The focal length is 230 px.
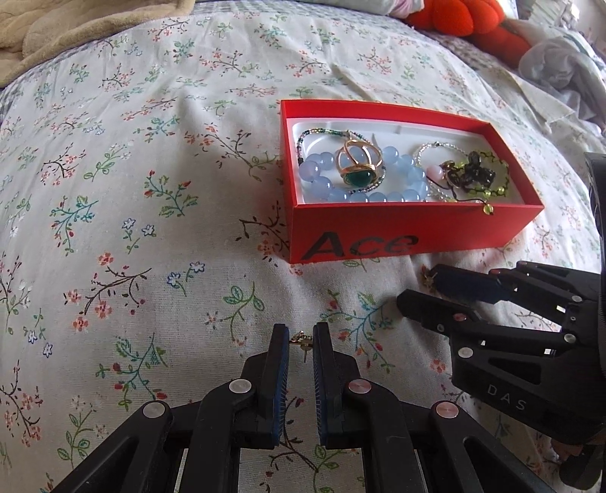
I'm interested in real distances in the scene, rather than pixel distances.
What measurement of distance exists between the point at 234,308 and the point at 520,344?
147mm

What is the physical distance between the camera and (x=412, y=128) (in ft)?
0.605

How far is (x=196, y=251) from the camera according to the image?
0.160 metres

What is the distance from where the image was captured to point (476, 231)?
16.2 centimetres

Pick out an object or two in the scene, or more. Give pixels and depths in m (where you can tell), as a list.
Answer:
- small gold earring (302, 341): 0.145 m
- green bead bracelet (501, 191)
- red box (409, 236): 0.160 m
- blue bead bracelet (322, 180)
- green stone (360, 178): 0.154 m

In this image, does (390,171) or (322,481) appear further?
(390,171)

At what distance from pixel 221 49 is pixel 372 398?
0.421 m

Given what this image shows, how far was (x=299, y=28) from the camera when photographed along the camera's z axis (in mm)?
318

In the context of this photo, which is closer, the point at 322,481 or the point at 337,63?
the point at 322,481

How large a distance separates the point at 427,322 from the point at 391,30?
54.0 centimetres

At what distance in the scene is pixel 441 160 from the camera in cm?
18.0

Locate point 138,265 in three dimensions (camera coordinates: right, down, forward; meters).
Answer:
(-0.100, 0.006, 0.148)

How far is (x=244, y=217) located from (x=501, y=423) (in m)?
0.222

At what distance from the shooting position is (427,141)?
0.187m

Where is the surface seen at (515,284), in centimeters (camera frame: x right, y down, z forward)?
(12.9, 1.8, 13.4)

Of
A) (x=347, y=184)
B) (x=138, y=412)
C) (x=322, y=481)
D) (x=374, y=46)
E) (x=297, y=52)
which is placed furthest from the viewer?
(x=374, y=46)

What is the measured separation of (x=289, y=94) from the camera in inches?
10.42

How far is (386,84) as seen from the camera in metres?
0.320
